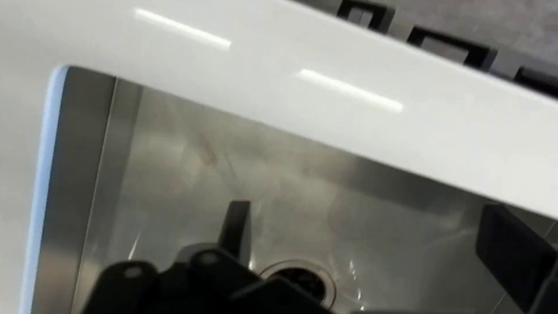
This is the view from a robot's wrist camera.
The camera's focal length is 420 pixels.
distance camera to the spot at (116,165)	49.6 cm
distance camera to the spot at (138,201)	51.6 cm
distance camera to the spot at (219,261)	11.3 cm
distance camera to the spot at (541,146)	33.2 cm
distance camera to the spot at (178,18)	27.6 cm
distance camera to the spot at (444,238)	56.0 cm
